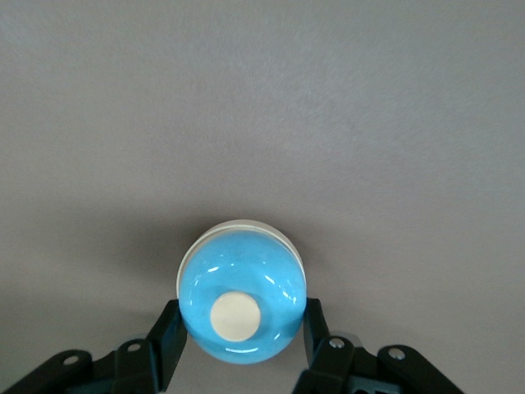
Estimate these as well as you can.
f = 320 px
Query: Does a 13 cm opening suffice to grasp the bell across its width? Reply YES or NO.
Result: YES
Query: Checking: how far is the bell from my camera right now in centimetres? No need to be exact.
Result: 12
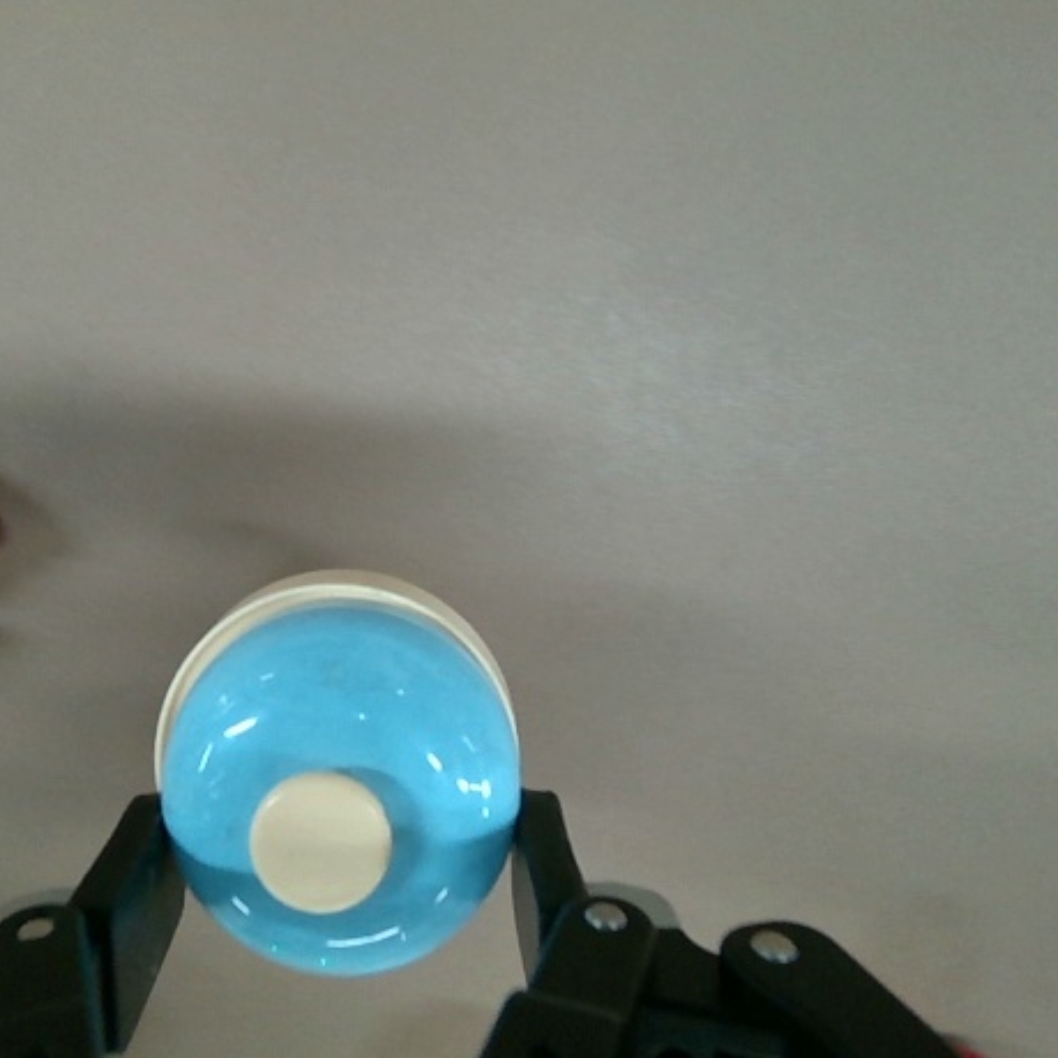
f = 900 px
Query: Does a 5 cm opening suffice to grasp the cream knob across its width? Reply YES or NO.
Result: YES
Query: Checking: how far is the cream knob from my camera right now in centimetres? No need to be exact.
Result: 12
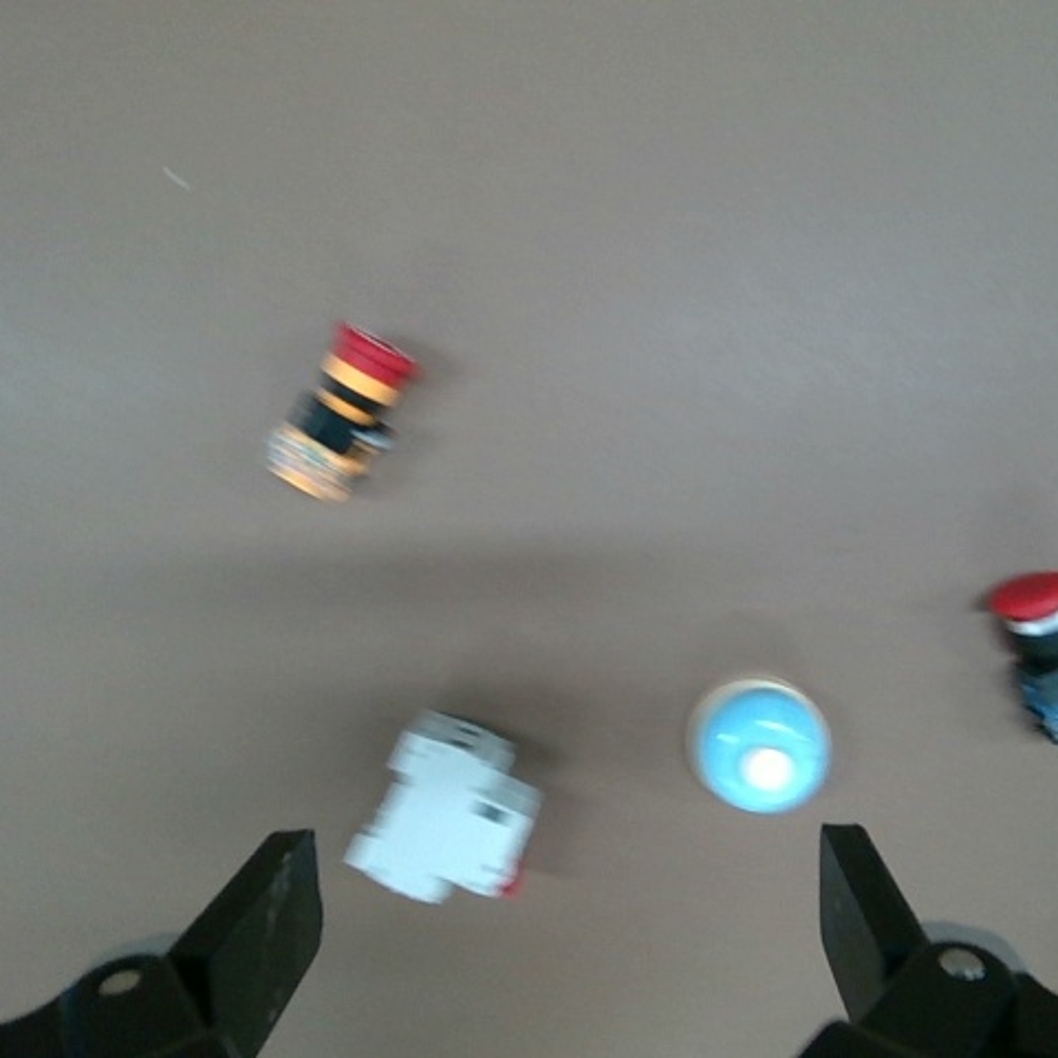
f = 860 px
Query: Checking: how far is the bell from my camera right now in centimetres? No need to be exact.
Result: 38
